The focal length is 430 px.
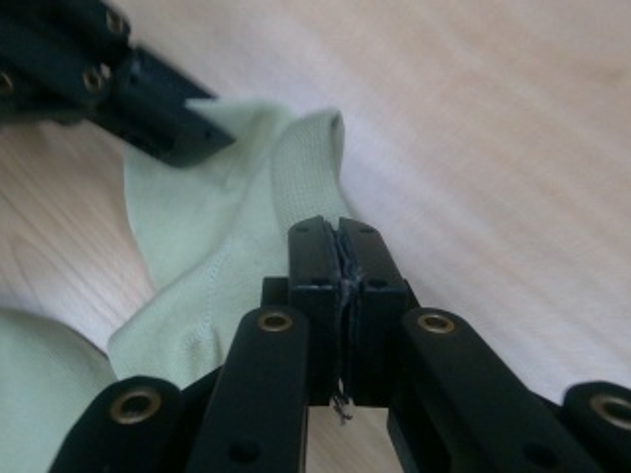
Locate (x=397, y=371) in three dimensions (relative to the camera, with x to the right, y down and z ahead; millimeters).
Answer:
(14, 24, 76)

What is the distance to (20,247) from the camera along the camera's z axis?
150 millimetres

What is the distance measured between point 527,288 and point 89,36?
16.1 centimetres

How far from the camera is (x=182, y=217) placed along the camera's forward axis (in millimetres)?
152

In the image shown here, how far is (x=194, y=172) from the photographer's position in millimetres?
155

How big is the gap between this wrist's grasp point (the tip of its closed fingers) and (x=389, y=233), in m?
0.05

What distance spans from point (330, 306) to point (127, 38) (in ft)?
0.34

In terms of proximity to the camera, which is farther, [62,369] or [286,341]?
[62,369]

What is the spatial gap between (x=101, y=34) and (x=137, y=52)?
1.0 cm

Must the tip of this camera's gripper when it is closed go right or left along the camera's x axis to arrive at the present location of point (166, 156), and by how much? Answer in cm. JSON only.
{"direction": "left", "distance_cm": 5.2}

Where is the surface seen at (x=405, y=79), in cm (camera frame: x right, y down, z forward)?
(3.6, -6.4, 17.8)

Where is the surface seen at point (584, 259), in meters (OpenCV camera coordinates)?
(0.095, 0.008, 0.157)

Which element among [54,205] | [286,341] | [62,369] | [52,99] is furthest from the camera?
[54,205]

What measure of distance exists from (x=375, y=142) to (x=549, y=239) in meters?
0.07

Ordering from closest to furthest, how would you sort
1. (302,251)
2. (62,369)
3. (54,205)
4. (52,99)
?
(302,251)
(52,99)
(62,369)
(54,205)

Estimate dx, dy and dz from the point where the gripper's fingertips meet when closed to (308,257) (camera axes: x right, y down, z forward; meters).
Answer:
(-0.003, -0.002, -0.028)

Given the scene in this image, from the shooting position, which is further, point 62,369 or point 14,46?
point 62,369

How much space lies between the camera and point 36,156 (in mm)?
161

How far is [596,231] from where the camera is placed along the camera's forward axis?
0.526 feet

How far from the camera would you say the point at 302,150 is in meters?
0.11

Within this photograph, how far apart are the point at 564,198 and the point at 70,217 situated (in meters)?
0.18

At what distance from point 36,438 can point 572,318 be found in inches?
6.82

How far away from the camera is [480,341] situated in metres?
0.07

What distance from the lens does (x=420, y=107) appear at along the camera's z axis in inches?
6.85

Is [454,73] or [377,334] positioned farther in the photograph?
[454,73]

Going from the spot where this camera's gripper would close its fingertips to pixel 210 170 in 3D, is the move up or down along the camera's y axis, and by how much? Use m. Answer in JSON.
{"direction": "up", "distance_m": 0.031}

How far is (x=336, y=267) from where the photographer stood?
0.08 meters
